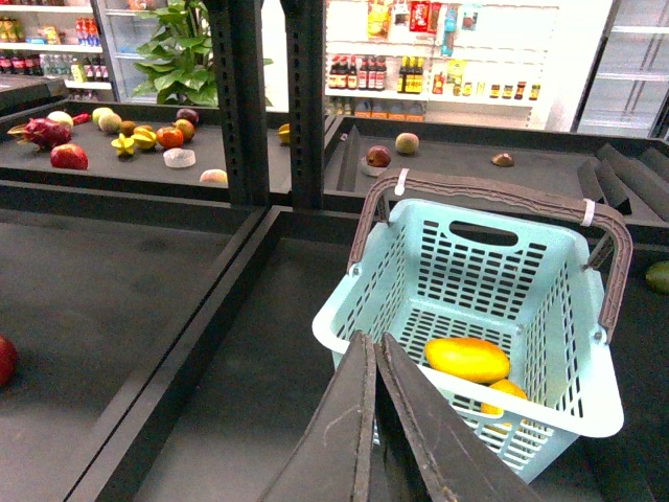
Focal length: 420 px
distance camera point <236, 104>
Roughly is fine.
~33 inches

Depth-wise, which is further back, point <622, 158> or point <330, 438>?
point <622, 158>

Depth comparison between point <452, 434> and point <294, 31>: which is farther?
point <294, 31>

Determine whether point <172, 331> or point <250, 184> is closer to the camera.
point <172, 331>

